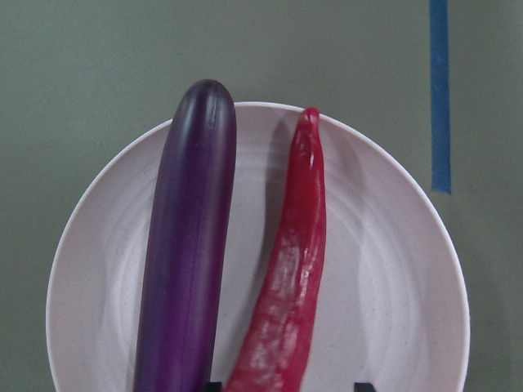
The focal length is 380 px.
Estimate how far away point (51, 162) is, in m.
0.270
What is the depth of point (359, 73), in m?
0.232
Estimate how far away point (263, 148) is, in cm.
22.7
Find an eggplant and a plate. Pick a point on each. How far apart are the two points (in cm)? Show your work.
Eggplant: pixel (193, 192), depth: about 18.7 cm
Plate: pixel (391, 327), depth: about 20.3 cm
Difference across the image: about 12.6 cm
Depth difference = 20.3 - 18.7 = 1.6 cm
Total distance = sqrt(difference across the image^2 + depth difference^2) = sqrt(12.6^2 + 1.6^2) = 12.7 cm
